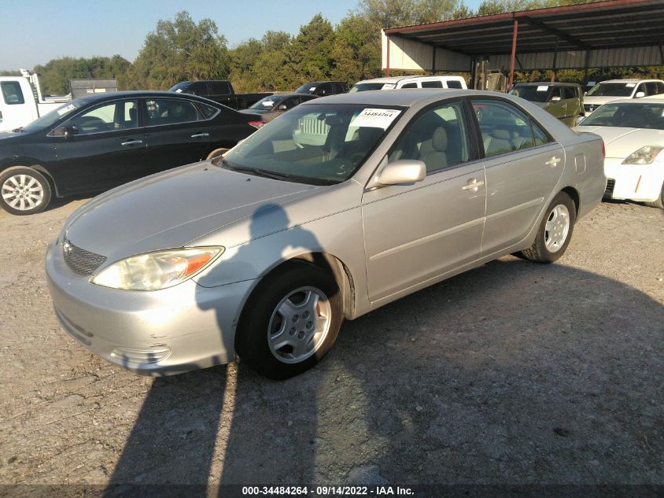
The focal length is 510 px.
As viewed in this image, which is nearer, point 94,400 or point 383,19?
point 94,400

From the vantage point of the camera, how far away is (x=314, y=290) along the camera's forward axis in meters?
2.90

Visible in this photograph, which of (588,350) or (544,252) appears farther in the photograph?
(544,252)

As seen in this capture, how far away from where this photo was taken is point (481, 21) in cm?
1607

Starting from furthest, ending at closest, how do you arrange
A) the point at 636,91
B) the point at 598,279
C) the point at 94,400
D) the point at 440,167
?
the point at 636,91 > the point at 598,279 > the point at 440,167 > the point at 94,400

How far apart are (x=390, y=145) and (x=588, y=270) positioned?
249 cm

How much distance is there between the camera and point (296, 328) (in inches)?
114

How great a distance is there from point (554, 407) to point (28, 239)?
5743mm

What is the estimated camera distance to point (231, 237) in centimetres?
259

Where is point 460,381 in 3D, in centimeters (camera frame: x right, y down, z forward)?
(74, 76, 290)

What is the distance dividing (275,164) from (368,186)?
846mm

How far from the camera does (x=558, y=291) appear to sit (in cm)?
413

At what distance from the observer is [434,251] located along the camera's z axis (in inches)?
137

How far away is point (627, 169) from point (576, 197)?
7.43 ft

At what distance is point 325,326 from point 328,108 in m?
1.81

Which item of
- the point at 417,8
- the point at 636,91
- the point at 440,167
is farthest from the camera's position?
the point at 417,8

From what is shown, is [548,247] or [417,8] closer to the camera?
[548,247]

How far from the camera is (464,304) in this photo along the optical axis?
393 centimetres

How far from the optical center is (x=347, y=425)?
2561 millimetres

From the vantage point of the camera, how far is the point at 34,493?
85.5 inches

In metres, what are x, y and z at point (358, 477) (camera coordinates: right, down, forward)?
(0.12, 1.00, 2.22)

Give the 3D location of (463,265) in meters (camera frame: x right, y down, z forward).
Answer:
(0.98, 0.12, 3.77)

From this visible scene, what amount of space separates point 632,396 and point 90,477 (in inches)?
109
